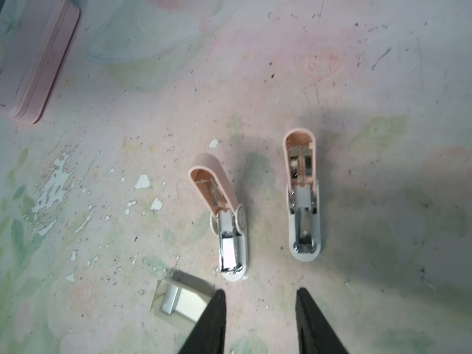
fingers -> the pink case at (20, 89): lateral, vertical, depth?
About 35 cm left, 7 cm up and 27 cm forward.
